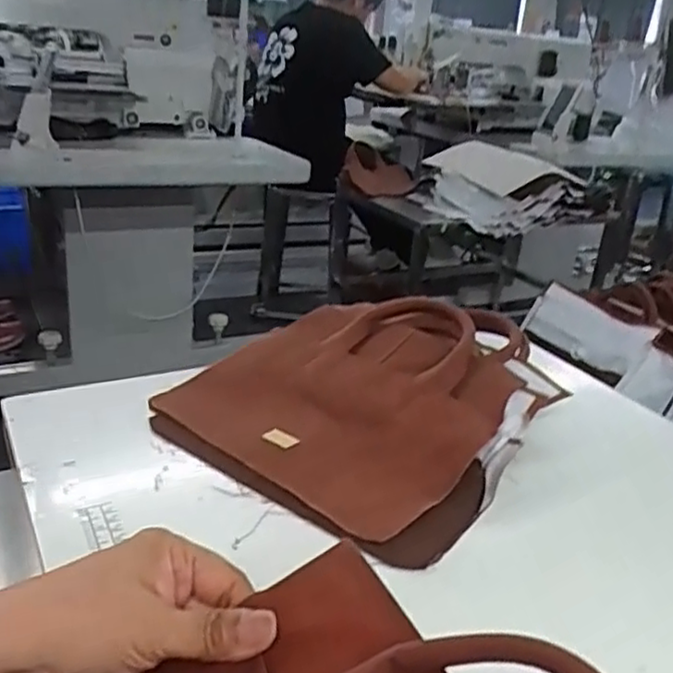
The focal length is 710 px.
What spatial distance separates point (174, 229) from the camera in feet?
6.414

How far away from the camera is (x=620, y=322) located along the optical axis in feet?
3.844

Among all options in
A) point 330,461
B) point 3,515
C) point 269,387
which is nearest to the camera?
point 330,461

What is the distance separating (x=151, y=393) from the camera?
61.7 cm

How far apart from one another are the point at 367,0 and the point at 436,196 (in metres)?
0.879

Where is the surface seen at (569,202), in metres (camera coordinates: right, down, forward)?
(0.708, -0.405, 2.138)

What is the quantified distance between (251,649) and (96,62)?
1.859 m

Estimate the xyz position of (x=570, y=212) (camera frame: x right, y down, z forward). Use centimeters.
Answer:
(72.4, -38.4, 217.8)

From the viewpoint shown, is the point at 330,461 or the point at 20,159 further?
the point at 20,159

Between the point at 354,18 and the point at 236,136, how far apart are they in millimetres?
853

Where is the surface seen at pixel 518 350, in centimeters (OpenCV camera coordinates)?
(17.4, 1.4, 67.7)

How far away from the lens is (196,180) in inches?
68.78

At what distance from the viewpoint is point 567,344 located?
4.031ft

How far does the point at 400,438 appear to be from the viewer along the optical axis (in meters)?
0.548

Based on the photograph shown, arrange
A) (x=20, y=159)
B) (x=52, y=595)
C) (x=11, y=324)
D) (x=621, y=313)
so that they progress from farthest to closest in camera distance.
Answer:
(x=11, y=324), (x=20, y=159), (x=621, y=313), (x=52, y=595)

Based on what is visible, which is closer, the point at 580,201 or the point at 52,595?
the point at 52,595

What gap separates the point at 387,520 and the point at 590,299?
880mm

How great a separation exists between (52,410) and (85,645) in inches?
14.02

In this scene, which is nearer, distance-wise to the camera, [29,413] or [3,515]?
[29,413]

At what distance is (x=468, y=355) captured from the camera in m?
0.609

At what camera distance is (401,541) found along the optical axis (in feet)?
1.493

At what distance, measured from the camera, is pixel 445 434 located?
0.539 meters

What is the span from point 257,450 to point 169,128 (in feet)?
5.866
